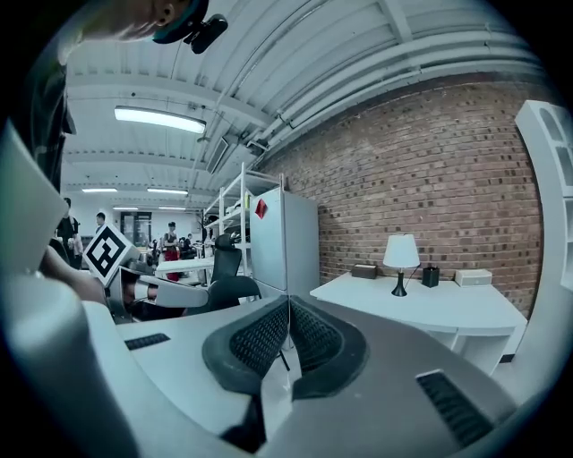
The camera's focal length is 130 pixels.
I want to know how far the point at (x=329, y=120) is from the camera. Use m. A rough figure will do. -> Close to 1.38 m.
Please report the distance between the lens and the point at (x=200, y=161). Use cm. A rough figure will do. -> The point at (x=200, y=161) sits about 273 cm away.
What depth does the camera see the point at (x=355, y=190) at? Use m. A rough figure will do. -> Approximately 1.21 m.
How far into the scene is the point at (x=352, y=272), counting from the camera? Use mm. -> 1122 mm.
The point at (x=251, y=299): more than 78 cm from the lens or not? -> yes
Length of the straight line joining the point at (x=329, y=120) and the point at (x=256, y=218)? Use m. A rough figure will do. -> My estimate is 1.52 m.
